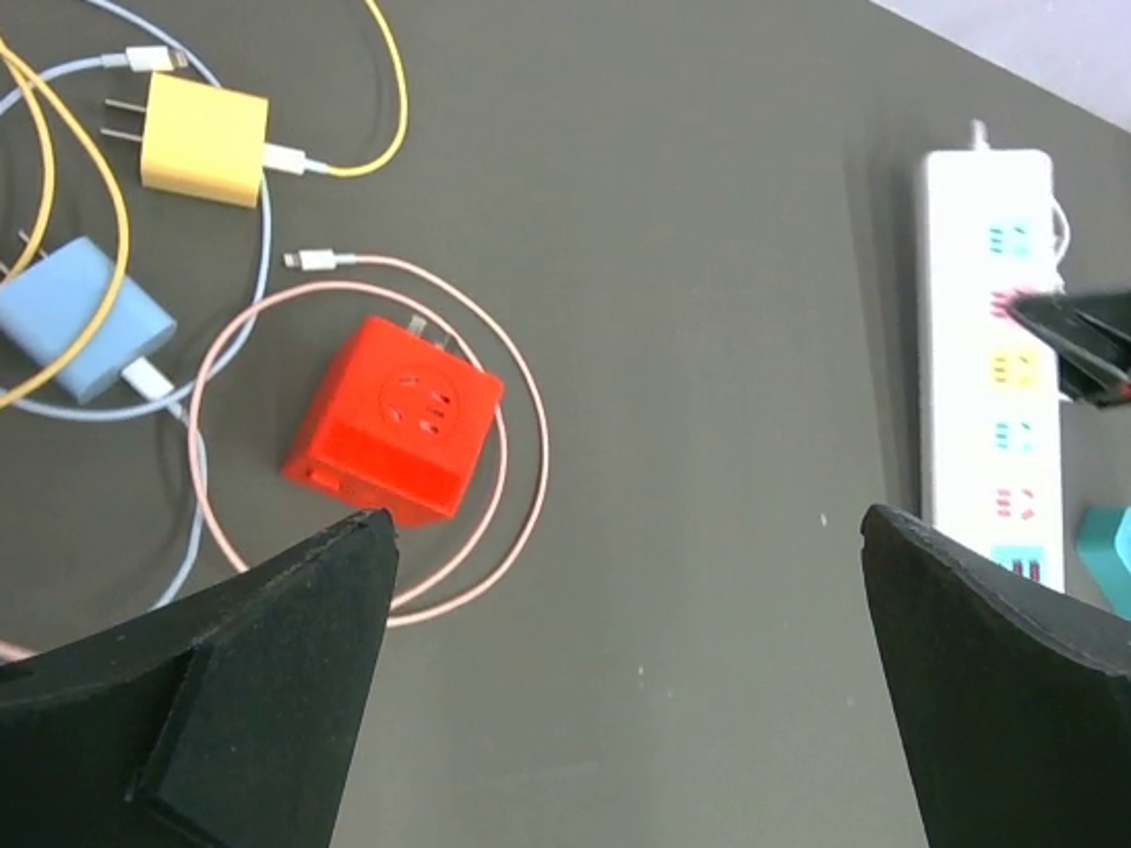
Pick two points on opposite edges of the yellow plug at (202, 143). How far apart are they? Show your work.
Physical size ≈ 4.3 cm
Endpoints: (191, 194), (216, 88)
Size in the image = √((216 − 191)² + (194 − 88)²) = 109 px
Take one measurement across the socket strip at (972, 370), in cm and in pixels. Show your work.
Physical size ≈ 8.4 cm
Endpoints: (922, 371), (1056, 369)
Size in the image = √((1056 − 922)² + (371 − 369)²) = 134 px
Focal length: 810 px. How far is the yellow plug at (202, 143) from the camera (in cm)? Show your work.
Depth = focal length × physical size / size in the image = 810 × 4.3 / 109 = 32.0 cm
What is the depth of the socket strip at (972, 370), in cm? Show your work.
Depth = focal length × physical size / size in the image = 810 × 8.4 / 134 = 50.8 cm
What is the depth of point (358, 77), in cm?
38.1
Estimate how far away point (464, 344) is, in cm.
38.2
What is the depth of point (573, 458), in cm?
40.4
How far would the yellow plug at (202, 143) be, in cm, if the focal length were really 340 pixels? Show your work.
Depth = focal length × physical size / size in the image = 340 × 4.3 / 109 = 13.4 cm
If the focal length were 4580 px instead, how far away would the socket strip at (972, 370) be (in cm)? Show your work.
Depth = focal length × physical size / size in the image = 4580 × 8.4 / 134 = 287.1 cm
